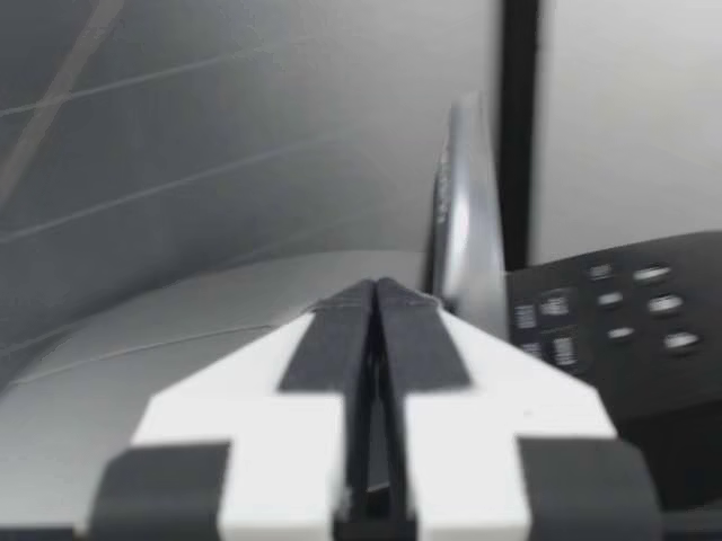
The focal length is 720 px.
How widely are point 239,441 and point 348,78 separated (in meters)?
0.328

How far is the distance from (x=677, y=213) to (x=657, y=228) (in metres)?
0.020

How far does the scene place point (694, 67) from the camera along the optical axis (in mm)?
472

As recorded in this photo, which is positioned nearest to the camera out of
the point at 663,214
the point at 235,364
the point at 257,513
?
the point at 257,513

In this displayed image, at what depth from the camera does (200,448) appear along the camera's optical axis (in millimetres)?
60

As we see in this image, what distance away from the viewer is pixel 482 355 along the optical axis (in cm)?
7.9

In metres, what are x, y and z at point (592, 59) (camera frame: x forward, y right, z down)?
(0.427, 0.124, -0.123)

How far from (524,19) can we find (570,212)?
5.90 inches

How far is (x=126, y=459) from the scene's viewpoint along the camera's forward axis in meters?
0.059

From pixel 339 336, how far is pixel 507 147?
338mm

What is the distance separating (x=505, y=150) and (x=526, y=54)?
54 millimetres

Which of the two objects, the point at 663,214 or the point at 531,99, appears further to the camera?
the point at 663,214

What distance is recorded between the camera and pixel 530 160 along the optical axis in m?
0.414

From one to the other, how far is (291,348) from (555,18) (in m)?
0.364

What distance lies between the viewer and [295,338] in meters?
0.086

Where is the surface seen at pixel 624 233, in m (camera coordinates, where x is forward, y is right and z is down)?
(0.518, 0.173, -0.023)

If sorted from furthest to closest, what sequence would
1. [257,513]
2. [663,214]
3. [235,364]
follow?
[663,214] > [235,364] > [257,513]

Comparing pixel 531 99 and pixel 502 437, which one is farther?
pixel 531 99

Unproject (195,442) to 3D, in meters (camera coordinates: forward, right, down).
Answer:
(0.061, -0.016, 0.015)

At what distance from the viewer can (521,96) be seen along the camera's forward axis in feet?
1.292

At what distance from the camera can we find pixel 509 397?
0.225ft

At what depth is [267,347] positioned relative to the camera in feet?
0.273

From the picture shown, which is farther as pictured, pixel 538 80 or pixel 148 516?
pixel 538 80
